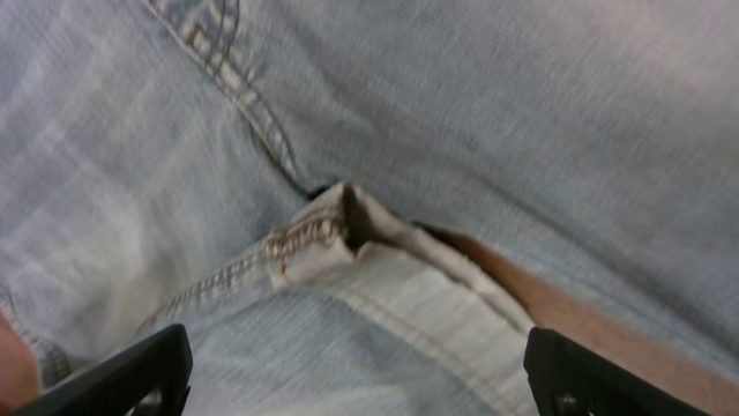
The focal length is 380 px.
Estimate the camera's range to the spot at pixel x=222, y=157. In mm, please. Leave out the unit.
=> 171
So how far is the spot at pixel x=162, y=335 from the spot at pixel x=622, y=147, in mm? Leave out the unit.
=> 156
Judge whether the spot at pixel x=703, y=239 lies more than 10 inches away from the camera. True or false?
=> False.
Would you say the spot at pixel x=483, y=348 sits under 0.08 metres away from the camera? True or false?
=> False.
